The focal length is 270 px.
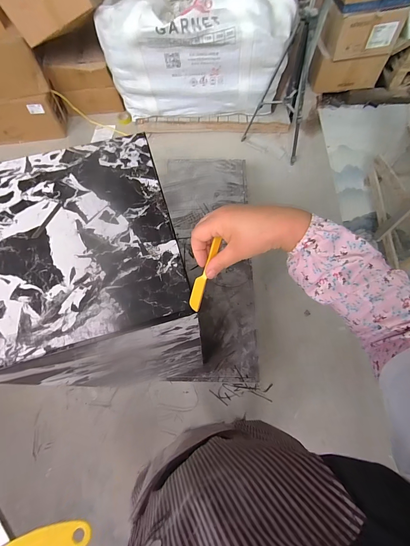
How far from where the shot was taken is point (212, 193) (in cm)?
156.4

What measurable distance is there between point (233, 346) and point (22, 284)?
38.34 inches

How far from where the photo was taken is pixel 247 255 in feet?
1.11

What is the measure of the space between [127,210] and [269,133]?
5.950 ft

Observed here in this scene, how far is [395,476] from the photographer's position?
219mm

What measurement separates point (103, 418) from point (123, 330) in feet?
3.77

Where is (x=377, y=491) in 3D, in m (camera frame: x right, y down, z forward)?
(0.135, 0.171, 0.213)

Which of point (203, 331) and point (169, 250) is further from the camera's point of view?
point (203, 331)

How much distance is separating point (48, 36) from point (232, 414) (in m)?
2.19

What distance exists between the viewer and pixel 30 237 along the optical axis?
0.42 m

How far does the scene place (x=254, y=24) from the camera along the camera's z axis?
4.456 ft

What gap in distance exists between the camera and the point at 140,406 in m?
1.25

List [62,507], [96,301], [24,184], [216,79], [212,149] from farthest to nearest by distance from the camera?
[212,149], [216,79], [62,507], [24,184], [96,301]

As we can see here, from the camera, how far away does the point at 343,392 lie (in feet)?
4.01

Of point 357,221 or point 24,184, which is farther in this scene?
point 357,221

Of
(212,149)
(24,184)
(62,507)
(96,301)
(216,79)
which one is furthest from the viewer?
(212,149)

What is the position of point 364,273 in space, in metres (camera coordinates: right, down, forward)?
(0.180, 0.001, 0.309)

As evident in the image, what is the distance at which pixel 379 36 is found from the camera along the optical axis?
1582 mm

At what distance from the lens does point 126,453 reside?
121.5 cm

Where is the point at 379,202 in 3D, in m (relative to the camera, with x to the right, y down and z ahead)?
(1.007, -0.408, 1.573)

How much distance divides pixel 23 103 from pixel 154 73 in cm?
86.1

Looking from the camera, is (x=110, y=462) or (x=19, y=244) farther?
(x=110, y=462)

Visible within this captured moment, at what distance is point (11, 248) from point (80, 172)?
167 millimetres
